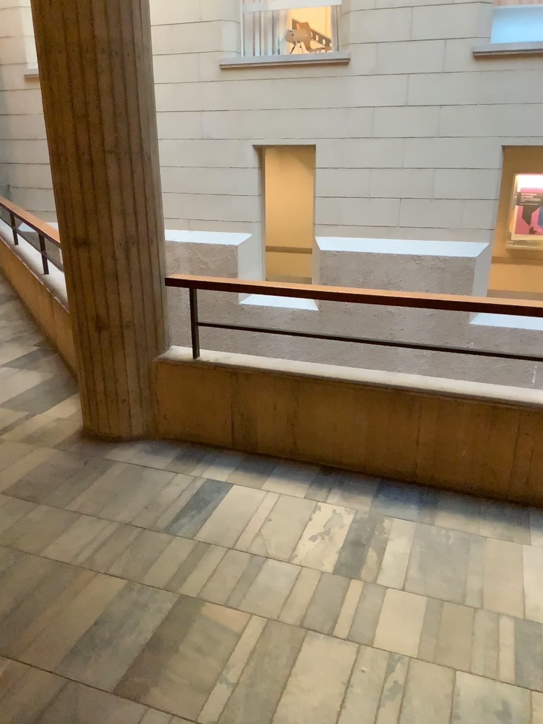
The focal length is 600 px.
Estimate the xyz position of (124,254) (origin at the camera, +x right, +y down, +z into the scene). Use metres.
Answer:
(-0.74, -0.50, 3.04)

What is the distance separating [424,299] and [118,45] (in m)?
1.82

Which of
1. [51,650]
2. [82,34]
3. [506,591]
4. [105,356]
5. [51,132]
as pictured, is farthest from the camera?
[105,356]

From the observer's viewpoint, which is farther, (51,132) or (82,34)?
(51,132)

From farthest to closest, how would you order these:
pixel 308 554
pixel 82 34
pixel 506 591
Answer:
pixel 82 34 → pixel 308 554 → pixel 506 591

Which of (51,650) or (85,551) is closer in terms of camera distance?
(51,650)

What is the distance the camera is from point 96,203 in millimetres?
2934

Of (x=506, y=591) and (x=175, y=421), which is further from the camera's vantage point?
(x=175, y=421)

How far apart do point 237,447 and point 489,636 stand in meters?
1.61

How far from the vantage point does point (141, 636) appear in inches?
80.3

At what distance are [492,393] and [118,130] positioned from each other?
6.98 feet

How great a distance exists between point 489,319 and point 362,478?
991mm

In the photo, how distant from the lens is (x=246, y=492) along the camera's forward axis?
2891 mm

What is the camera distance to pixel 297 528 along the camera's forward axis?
8.57 ft

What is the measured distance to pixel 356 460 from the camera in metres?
3.05

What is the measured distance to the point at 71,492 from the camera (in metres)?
2.88

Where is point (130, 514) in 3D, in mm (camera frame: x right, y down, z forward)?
(-633, 725, 2707)

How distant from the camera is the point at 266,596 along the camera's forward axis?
222 centimetres

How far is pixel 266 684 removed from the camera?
185 cm

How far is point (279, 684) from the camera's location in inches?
73.0

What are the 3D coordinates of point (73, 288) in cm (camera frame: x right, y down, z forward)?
(-104, -35, 316)

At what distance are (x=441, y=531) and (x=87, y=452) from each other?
186 centimetres

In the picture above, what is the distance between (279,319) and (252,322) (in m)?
0.16
